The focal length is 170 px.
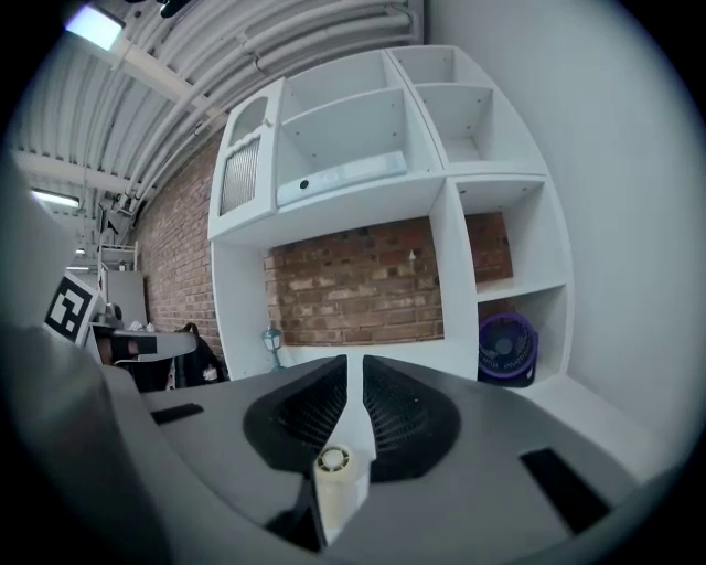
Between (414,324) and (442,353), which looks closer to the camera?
(442,353)

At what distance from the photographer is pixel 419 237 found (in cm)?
62.2

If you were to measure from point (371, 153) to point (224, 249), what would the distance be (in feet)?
2.217

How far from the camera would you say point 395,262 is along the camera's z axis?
644 millimetres

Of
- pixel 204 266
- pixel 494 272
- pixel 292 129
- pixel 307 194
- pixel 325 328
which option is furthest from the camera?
pixel 204 266

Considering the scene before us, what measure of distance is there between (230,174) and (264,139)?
0.173m

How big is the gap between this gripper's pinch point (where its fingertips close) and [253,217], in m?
0.446

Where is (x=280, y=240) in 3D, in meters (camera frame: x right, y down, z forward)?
(-0.292, -0.141, 0.617)

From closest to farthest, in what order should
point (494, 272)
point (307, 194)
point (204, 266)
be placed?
point (307, 194)
point (494, 272)
point (204, 266)

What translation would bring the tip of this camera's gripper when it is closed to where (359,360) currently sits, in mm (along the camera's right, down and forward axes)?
(22, 261, 475)

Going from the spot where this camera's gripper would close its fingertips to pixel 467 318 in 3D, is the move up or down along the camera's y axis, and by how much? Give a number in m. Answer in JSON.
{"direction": "down", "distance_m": 0.039}

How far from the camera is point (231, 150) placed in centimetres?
44.2

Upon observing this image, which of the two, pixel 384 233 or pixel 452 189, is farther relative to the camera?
pixel 384 233

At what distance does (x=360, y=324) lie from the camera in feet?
2.208

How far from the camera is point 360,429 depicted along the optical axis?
538 millimetres

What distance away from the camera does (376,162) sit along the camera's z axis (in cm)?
33.0

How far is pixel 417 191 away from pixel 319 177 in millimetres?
238

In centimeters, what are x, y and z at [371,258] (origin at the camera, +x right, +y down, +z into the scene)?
(6.4, -6.9, 66.5)

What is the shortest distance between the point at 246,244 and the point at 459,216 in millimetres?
707

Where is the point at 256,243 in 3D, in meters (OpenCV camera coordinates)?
(-0.392, -0.130, 0.602)

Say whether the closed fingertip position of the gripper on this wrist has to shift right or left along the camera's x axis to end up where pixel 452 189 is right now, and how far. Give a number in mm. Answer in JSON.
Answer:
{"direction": "right", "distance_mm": 211}

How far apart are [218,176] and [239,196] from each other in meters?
0.192

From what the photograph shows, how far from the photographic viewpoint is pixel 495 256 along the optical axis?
50.6 centimetres

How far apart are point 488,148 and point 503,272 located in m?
0.458

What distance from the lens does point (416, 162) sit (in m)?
0.444

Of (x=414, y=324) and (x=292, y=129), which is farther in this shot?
(x=414, y=324)

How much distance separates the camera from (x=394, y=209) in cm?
46.3
